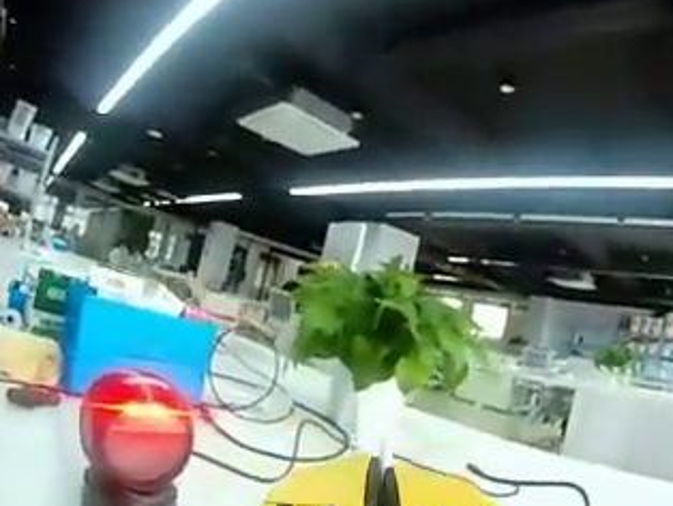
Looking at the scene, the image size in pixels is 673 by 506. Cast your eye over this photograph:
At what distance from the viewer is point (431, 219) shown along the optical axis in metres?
5.16

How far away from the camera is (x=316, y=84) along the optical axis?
3630mm

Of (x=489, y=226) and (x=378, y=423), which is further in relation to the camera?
(x=489, y=226)

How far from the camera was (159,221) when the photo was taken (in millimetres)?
5916

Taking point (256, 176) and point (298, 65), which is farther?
point (256, 176)

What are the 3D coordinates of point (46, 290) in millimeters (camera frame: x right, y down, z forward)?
(-512, 66, 676)

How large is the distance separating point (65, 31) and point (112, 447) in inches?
185.53

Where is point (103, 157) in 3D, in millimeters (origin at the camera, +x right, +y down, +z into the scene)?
(-3471, -1358, 5985)

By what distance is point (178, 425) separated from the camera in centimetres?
30.8

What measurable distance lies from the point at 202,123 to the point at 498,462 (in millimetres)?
4966

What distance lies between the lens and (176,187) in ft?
18.84

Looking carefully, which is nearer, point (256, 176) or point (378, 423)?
point (378, 423)

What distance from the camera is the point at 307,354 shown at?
774mm

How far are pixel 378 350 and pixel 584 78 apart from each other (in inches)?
104.13

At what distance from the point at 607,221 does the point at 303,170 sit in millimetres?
3496

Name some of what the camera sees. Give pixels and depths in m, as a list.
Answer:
- scanner (136, 440): 0.285 m
- blue box (131, 348): 0.596 m
- potted plant (378, 326): 0.731 m

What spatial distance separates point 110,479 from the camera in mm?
274

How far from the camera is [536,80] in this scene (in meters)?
2.69
